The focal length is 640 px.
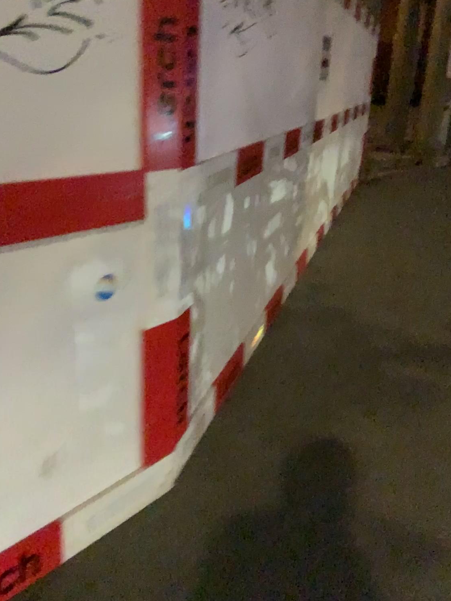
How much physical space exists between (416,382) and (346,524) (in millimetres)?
1249

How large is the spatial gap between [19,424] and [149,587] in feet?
2.02

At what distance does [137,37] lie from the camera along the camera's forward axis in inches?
67.8

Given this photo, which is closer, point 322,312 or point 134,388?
point 134,388

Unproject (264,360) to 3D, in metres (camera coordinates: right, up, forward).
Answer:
(0.21, -0.32, 3.40)

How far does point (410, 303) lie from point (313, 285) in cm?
69

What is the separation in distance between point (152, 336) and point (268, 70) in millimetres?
1509

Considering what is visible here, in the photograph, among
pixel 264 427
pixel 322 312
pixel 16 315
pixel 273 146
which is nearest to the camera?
pixel 16 315

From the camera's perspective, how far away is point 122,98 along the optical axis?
1735 mm

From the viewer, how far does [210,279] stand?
2487 millimetres

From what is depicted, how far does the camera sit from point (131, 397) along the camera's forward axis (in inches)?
81.5

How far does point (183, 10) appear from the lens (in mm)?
1819

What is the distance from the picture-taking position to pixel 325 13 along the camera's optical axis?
4.43 meters

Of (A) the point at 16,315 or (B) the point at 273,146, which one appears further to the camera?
(B) the point at 273,146

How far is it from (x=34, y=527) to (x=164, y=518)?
0.46 metres

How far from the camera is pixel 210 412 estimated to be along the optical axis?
9.03 ft

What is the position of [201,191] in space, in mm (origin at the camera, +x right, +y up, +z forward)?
(-85, 383, 2237)

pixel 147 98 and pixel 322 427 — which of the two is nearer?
pixel 147 98

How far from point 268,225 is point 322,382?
2.88ft

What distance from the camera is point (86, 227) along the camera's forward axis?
175 cm

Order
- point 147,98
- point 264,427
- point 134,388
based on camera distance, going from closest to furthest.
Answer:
1. point 147,98
2. point 134,388
3. point 264,427

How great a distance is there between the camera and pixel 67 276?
5.75ft

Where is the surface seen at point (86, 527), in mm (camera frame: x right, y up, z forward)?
(-430, -701, 2014)
